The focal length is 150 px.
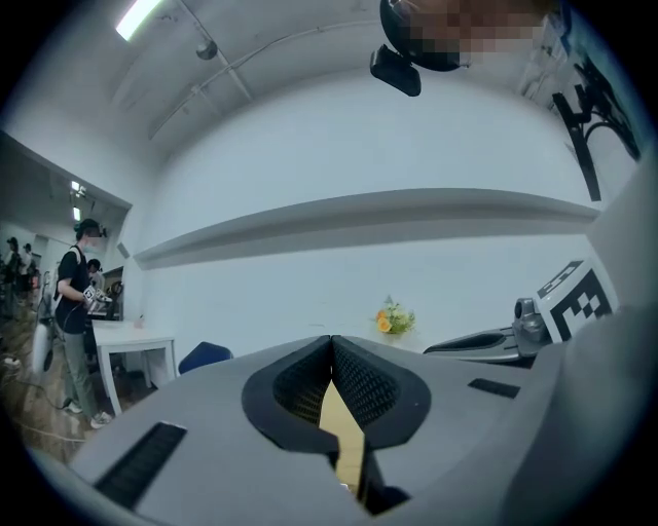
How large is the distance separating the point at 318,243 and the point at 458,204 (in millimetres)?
732

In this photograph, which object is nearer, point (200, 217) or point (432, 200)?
point (432, 200)

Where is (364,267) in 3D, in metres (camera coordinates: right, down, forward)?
(0.158, 0.033, 0.682)

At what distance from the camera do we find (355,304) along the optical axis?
0.654 m

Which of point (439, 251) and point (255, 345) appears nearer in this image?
point (439, 251)

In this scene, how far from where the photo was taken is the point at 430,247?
2.092 feet

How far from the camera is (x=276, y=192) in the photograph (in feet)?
2.244

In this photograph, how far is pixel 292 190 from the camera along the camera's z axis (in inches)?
26.13

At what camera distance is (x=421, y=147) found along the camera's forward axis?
22.86 inches

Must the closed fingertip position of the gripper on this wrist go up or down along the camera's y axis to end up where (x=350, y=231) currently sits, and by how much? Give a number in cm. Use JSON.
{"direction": "up", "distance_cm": 19.2}

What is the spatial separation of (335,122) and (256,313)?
45.89 inches

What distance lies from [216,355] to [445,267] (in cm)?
127.8

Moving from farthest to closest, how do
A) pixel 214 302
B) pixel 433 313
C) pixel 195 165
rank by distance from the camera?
pixel 195 165, pixel 214 302, pixel 433 313

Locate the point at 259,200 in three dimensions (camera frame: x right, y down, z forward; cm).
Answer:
(-33.9, -29.2, 69.6)

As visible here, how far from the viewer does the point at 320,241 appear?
2.484ft

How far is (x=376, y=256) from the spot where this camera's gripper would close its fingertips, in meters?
0.613

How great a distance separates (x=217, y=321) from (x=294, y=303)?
1.778 ft

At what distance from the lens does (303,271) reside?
73.9 cm

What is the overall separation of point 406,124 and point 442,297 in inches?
35.57

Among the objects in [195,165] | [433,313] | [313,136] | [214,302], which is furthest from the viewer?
[195,165]

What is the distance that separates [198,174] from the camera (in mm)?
959

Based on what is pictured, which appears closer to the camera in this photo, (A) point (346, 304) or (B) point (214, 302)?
(A) point (346, 304)

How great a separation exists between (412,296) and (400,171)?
0.539 meters

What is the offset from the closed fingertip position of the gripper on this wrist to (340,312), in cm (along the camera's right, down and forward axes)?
(4.4, 17.8, 54.9)

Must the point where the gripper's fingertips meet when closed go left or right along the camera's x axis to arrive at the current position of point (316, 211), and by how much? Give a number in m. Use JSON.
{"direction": "left", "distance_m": 0.068}

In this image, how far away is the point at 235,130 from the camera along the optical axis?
3.292 feet

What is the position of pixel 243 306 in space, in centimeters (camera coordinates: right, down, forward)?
(-47.0, 25.5, 77.0)
